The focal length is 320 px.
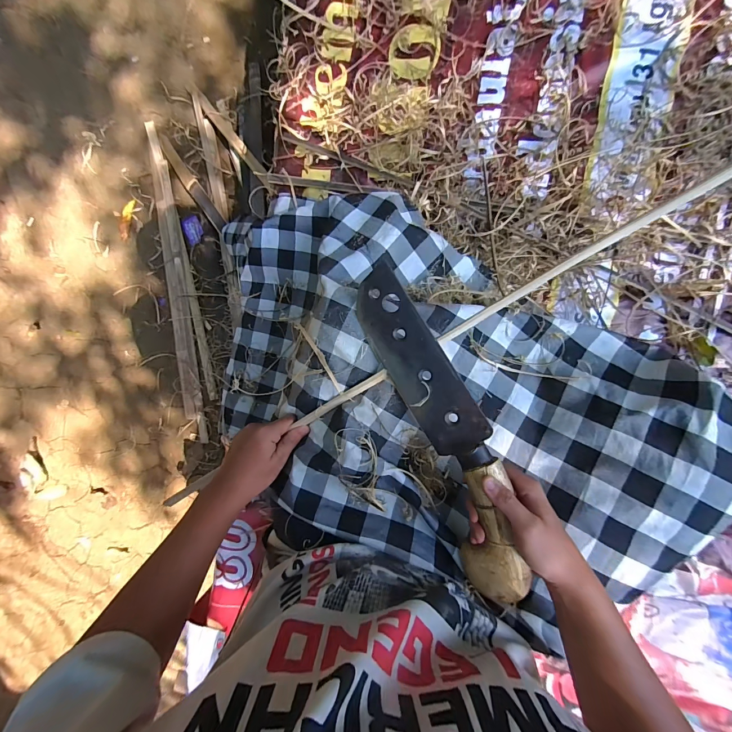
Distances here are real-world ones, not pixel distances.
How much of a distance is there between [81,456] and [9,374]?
1.211ft

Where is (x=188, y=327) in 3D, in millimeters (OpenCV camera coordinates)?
(-575, -123, 1049)

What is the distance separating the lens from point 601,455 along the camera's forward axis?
36.8cm

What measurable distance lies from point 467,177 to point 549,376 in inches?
13.50

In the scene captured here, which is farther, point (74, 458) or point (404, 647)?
point (74, 458)

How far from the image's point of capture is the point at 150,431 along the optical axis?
3.598ft

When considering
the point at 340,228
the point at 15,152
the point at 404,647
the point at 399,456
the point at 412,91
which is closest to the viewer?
the point at 404,647

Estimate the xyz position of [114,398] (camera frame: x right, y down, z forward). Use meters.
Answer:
(-0.867, 0.113, 1.114)

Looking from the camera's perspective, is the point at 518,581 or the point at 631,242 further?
the point at 631,242

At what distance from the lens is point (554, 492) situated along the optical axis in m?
0.38

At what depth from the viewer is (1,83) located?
1.01m

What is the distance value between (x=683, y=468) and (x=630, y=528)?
8.2 centimetres

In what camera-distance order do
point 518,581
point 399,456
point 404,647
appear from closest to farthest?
point 404,647 → point 518,581 → point 399,456

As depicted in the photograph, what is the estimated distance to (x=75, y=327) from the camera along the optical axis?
1.09m

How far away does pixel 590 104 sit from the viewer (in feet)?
1.62

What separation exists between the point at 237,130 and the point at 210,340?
0.63m

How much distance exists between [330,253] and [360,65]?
0.36 meters

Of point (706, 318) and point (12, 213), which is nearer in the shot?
point (706, 318)

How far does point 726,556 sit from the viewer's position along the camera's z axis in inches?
19.61

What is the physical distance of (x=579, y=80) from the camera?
49.3 centimetres

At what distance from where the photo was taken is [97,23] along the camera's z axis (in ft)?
3.25

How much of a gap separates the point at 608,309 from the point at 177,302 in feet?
3.71

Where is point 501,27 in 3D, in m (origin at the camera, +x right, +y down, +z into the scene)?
(0.209, -0.520, 0.499)
